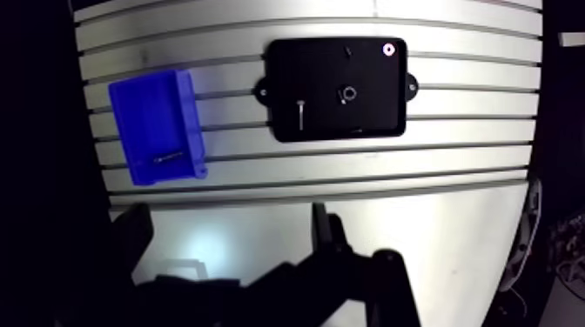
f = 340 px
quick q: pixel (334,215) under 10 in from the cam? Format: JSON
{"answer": true}
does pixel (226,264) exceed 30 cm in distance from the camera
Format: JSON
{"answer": true}
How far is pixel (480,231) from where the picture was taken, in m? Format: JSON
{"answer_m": 0.57}
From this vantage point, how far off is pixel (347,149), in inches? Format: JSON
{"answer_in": 20}
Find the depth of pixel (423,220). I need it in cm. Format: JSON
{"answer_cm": 56}
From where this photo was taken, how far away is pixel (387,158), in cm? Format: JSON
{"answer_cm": 52}
